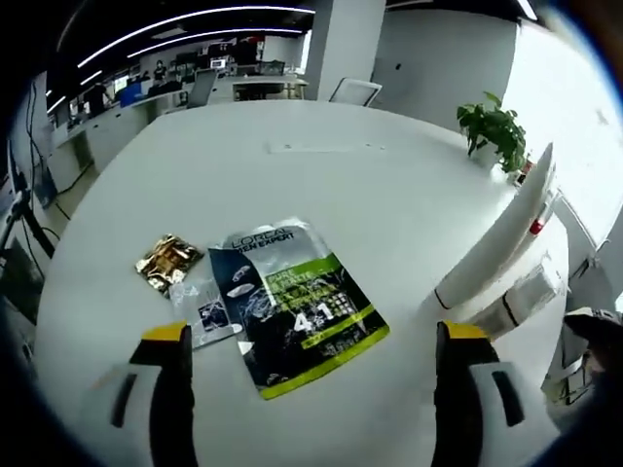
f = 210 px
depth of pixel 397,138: 56.7 cm
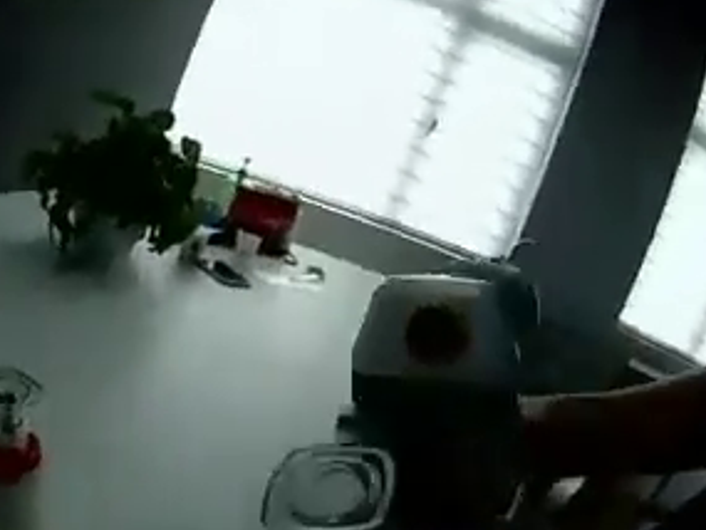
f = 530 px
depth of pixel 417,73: 242.5 cm
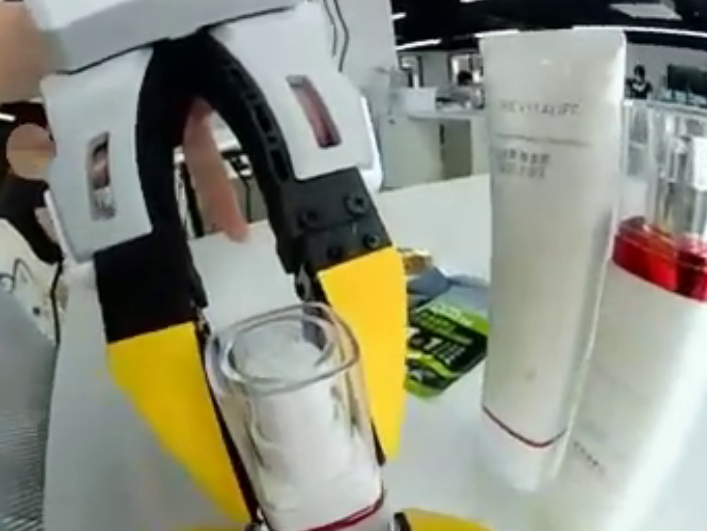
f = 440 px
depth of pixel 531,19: 465.6 cm
